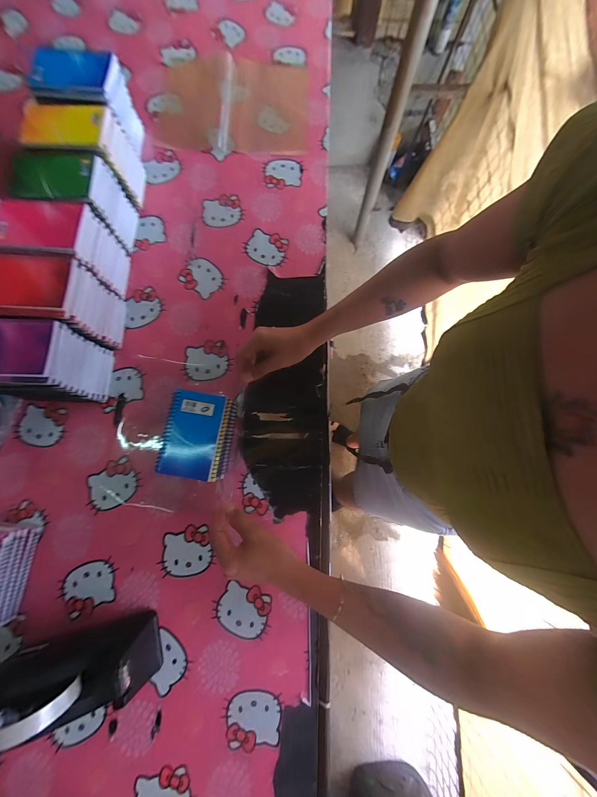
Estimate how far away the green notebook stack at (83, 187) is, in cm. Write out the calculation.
Opposite edges: (14, 156), (139, 216)
True size ≈ 24.5 cm
Size in the image = √((139 - 14)² + (216 - 156)²) = 139 px
Focal length ≈ 280 px
Depth = focal length × true size / size in the image = 280 × 24.5 / 139 = 49.4 cm
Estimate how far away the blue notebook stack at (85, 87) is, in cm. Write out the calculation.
Opposite edges: (30, 66), (144, 128)
True size ≈ 24.5 cm
Size in the image = √((144 - 30)² + (128 - 66)²) = 130 px
Depth = focal length × true size / size in the image = 280 × 24.5 / 130 = 52.8 cm
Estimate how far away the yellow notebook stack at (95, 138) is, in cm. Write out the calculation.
Opposite edges: (23, 107), (146, 175)
True size ≈ 25.8 cm
Size in the image = √((146 - 23)² + (175 - 107)²) = 141 px
Depth = focal length × true size / size in the image = 280 × 25.8 / 141 = 51.2 cm
